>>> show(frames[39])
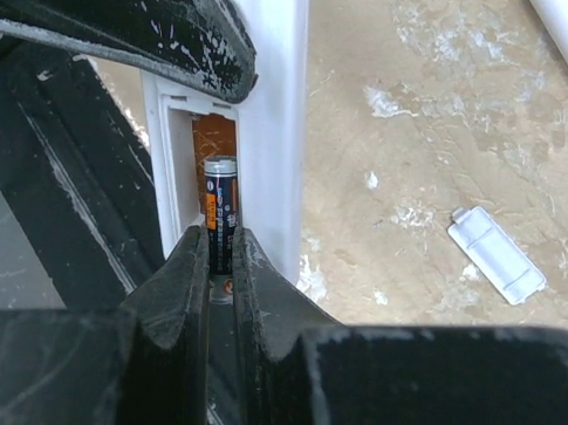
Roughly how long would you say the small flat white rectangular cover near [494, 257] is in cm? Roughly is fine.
6 cm

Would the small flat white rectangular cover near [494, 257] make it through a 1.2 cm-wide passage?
no

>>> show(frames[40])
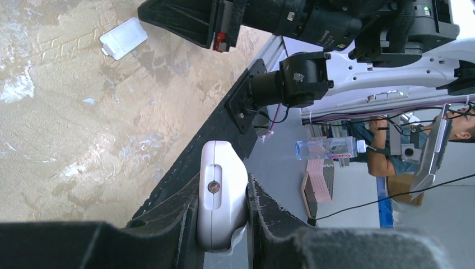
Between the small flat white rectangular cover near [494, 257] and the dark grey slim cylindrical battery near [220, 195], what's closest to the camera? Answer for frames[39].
the dark grey slim cylindrical battery

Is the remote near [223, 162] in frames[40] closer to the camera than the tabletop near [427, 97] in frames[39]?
yes

